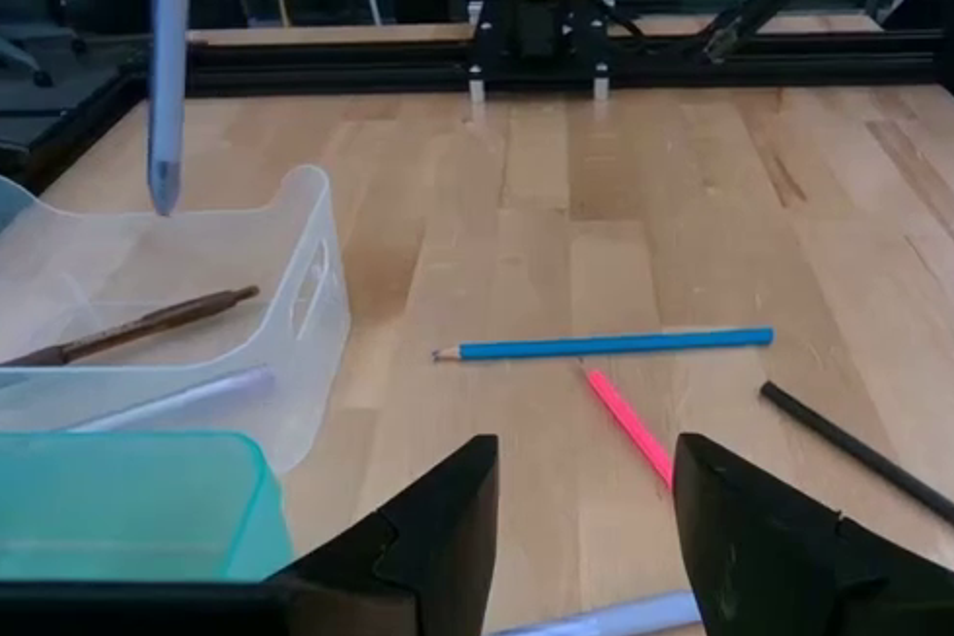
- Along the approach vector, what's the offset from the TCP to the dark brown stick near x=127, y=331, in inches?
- 8.5 in
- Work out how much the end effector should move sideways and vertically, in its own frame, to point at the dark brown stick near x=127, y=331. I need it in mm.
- 225 mm left and 46 mm down
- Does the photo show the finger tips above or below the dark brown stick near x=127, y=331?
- below
